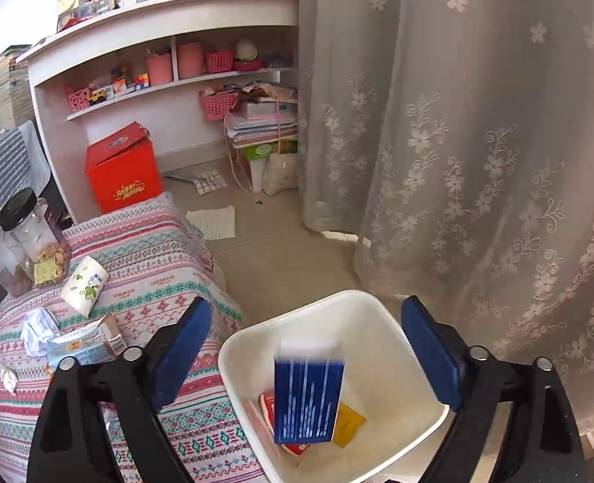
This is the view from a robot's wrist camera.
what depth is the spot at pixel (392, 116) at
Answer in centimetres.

That's 36.7 cm.

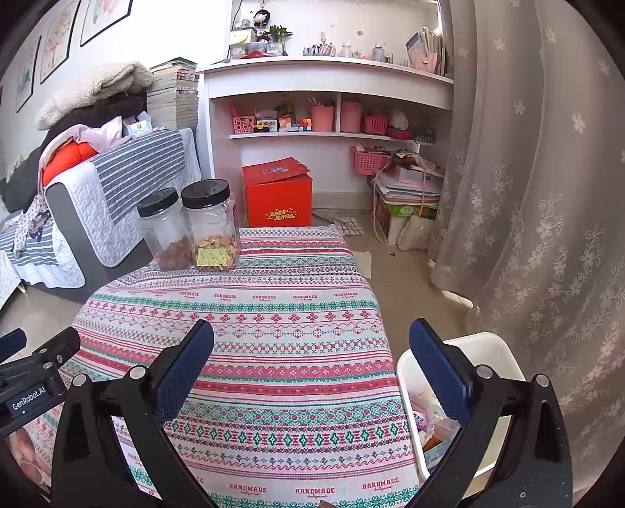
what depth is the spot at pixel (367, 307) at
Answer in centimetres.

That's 39.2 cm.

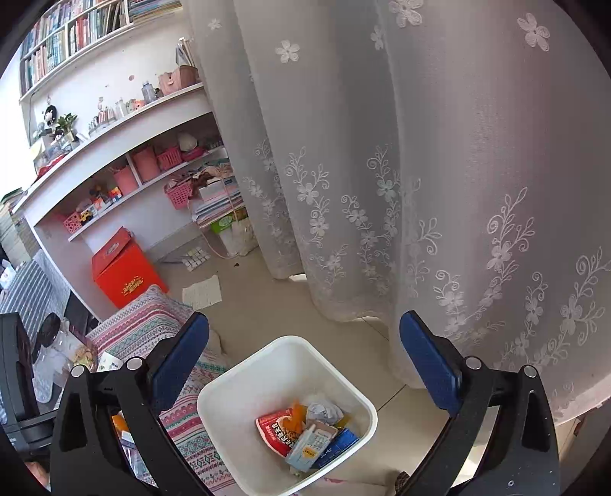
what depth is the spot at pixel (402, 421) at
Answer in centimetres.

That's 41.0 cm.

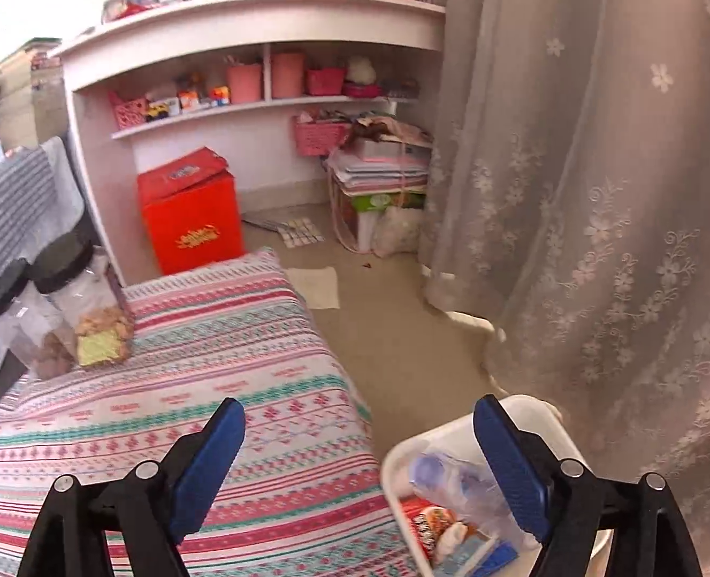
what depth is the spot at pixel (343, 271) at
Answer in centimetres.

That's 94.8 cm.

